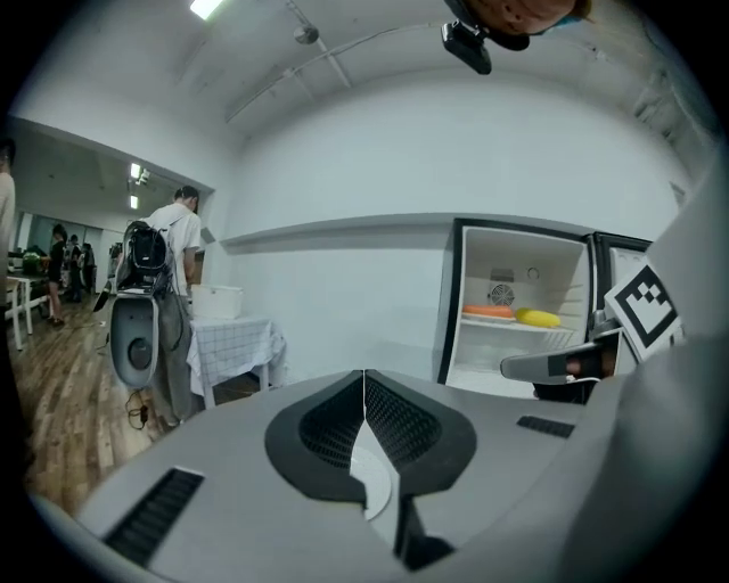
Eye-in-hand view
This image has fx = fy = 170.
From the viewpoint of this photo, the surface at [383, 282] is 1.03 meters away.
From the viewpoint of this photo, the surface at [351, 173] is 1.00 meters away.
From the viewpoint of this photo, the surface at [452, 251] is 0.40 meters away.
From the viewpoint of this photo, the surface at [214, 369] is 0.79 meters away.
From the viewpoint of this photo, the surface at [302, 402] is 0.07 meters away.
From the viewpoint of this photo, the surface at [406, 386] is 0.08 meters away.
